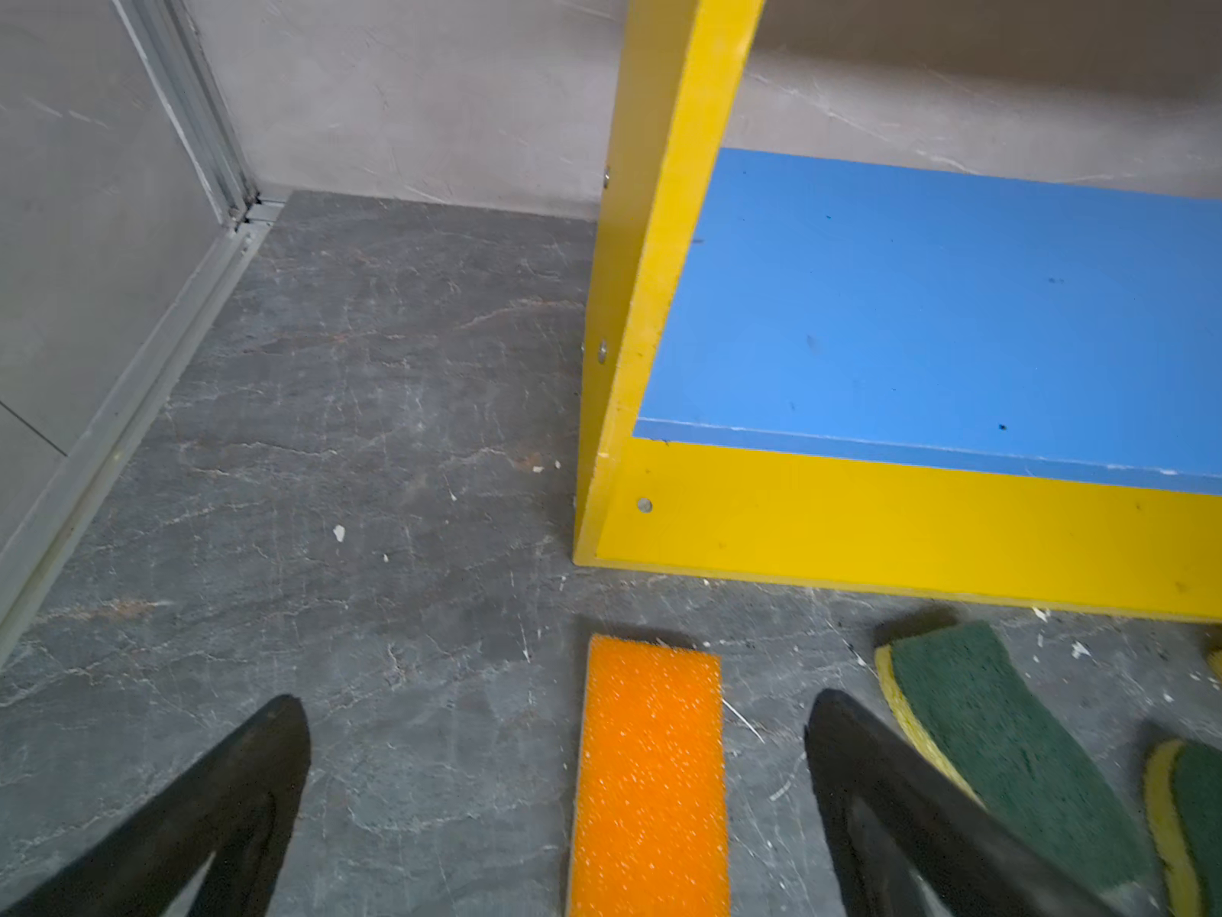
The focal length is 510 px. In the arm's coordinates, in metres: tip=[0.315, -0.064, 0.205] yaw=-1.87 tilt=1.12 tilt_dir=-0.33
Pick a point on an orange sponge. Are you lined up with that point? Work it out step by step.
Orange sponge: at (648, 857)
Spot straight below the gripper: (533, 807)
Error right in the picture ≈ 0.050 m
Error up in the picture ≈ -0.018 m
Picture right, in the arm's axes = (cos(yaw), sin(yaw)) = (cos(-1.87), sin(-1.87)) = (-0.295, -0.956)
Picture up, in the arm's axes = (-sin(yaw), cos(yaw)) = (0.956, -0.295)
Move = error right × picture right + error up × picture up = 0.050 × (-0.295, -0.956) + (-0.018) × (0.956, -0.295) = (-0.032, -0.042) m
Target = tip + move = (0.315, -0.064) + (-0.032, -0.042) = (0.283, -0.106) m
Distance to move = √((-0.032)² + (-0.042)²) = 0.053 m
Lined up (within 0.02 m)? 0.053 ≥ 0.02, so no
